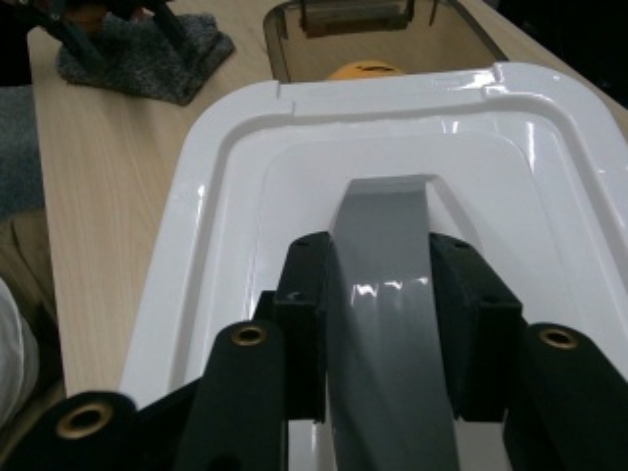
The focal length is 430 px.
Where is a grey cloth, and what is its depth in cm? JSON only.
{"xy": [154, 73], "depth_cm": 45.9}
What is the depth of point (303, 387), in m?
0.074
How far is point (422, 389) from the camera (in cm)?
7.6
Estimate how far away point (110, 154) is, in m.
0.418
